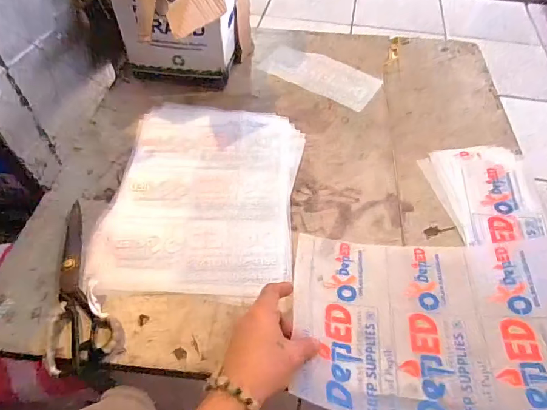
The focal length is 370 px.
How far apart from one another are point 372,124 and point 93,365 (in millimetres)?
586

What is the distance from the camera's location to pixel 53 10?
2.053ft

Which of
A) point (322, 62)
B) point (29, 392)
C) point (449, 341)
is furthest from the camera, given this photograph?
point (322, 62)

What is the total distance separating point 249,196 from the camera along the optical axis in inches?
22.90

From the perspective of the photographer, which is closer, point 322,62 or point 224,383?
point 224,383

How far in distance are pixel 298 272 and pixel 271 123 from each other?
0.304 metres

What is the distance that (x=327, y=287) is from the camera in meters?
0.495

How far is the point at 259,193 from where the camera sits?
1.928 ft

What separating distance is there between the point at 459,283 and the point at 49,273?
538mm

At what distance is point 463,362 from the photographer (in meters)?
0.429

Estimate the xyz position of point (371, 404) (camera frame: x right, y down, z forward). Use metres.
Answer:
(0.105, 0.214, 0.401)

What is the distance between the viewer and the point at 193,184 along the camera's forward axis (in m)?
0.588

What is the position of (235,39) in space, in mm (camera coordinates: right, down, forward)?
(-74, -322, 727)

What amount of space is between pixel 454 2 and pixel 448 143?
1.595m

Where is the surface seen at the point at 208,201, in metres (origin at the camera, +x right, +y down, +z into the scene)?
(-0.099, -0.005, 0.573)

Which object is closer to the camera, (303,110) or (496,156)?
(496,156)

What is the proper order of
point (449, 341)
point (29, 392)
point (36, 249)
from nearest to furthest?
1. point (449, 341)
2. point (36, 249)
3. point (29, 392)

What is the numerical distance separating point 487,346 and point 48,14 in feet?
2.634

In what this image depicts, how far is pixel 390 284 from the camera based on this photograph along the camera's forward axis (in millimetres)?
496

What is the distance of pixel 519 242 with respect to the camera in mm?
491

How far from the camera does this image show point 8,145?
59.5 cm

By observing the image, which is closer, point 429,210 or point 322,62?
point 429,210

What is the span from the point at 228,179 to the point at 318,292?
0.230m
